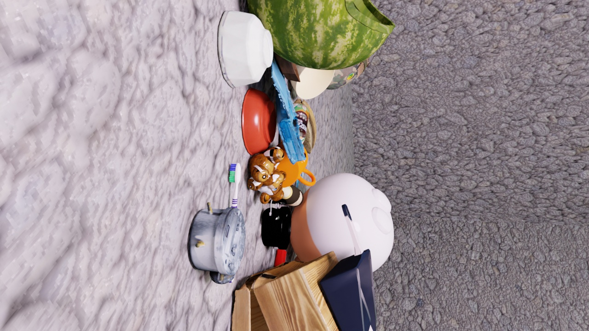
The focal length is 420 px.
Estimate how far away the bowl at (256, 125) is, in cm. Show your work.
Opposite edges: (252, 88), (252, 155)
Actual span across the line of sight ≈ 12.2 cm
Span in the image = 155 - 88 = 67 px
Depth = focal length * actual span / span in the image = 420 * 12.2 / 67 = 76.5 cm
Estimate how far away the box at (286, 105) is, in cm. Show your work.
Opposite edges: (273, 60), (296, 162)
Actual span across the line of sight ≈ 20.1 cm
Span in the image = sqrt((296 - 273)^2 + (162 - 60)^2) = 105 px
Depth = focal length * actual span / span in the image = 420 * 20.1 / 105 = 80.4 cm
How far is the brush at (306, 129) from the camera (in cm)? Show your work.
Opposite edges: (299, 98), (309, 153)
Actual span across the line of sight ≈ 14.5 cm
Span in the image = sqrt((309 - 299)^2 + (153 - 98)^2) = 56 px
Depth = focal length * actual span / span in the image = 420 * 14.5 / 56 = 108.8 cm
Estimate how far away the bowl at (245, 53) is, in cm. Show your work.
Opposite edges: (239, 11), (239, 86)
Actual span across the line of sight ≈ 11.6 cm
Span in the image = 86 - 11 = 75 px
Depth = focal length * actual span / span in the image = 420 * 11.6 / 75 = 65.0 cm
